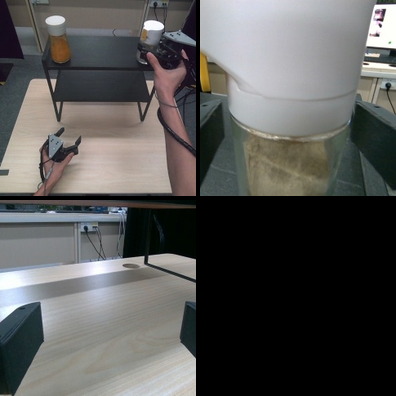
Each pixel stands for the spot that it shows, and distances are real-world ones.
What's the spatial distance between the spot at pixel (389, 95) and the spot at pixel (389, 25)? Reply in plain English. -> Around 2.3ft, point to point.
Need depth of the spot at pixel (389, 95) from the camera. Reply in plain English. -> Maybe 5.0ft.
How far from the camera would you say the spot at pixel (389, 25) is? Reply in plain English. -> It's 5.8ft away.
